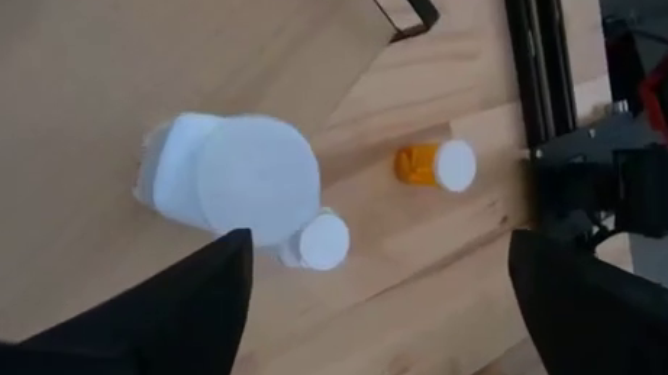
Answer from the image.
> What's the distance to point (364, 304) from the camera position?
~44.3cm
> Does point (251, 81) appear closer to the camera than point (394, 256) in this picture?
yes
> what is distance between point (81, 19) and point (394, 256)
~34.2cm
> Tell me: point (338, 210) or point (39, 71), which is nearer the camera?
point (39, 71)
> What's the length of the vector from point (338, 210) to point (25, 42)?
~28.4cm
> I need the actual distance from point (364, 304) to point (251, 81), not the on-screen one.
~28.0cm
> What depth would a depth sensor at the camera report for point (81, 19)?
~18.6cm
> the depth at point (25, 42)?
~17.7cm
